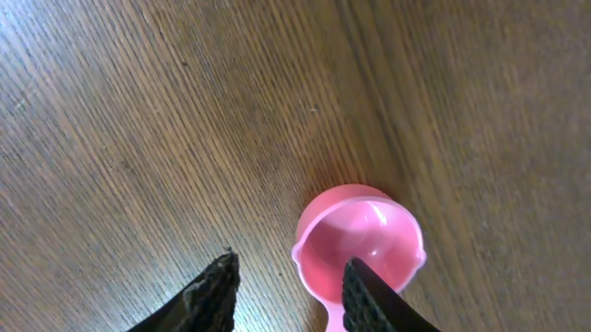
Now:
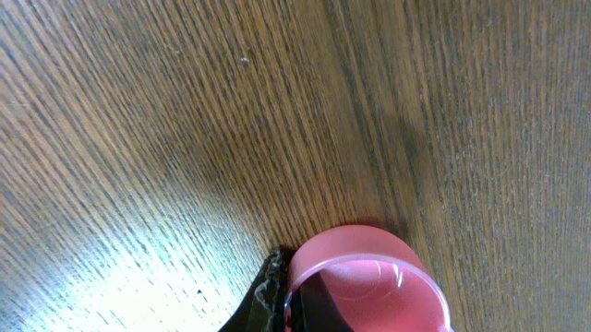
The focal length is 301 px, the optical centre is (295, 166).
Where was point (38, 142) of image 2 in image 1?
[187, 168]
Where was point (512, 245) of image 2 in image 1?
[526, 240]
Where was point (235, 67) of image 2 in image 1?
[306, 115]
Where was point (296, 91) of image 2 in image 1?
[346, 127]
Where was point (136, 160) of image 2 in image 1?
[243, 177]
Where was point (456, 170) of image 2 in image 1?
[467, 177]
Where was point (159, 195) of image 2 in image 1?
[256, 201]
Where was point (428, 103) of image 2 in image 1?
[438, 130]
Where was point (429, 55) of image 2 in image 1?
[435, 98]
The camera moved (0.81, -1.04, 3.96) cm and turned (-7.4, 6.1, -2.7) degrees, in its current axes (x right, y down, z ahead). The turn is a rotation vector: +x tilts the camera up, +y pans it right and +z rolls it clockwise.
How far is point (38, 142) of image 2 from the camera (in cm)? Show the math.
In image 1: (187, 168)
Lens distortion: small
Corrected for the turn = (187, 168) rotated by (7.4, -6.1, 2.7) degrees = (149, 122)
Shift in x = 149 - 38 = 111 px
Pixels from centre = 149 - 295 = -146 px
Depth = (focal length × move right - pixels from centre × move ahead) / shift = (301 × 0.81 - (-146) × 3.96) / 111 = (243.81 - (-578.16)) / 111 = 821.97 / 111 = 7.4 cm
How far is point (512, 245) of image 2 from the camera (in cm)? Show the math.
In image 1: (526, 240)
Lens distortion: small
Corrected for the turn = (526, 240) rotated by (7.4, -6.1, 2.7) degrees = (472, 205)
Shift in x = 472 - 512 = -40 px
Pixels from centre = 472 - 295 = 177 px
Depth = (focal length × move right - pixels from centre × move ahead) / shift = (301 × 0.81 - 177 × 3.96) / (-40) = (243.81 - 700.92) / (-40) = -457.11 / (-40) = 11.4 cm
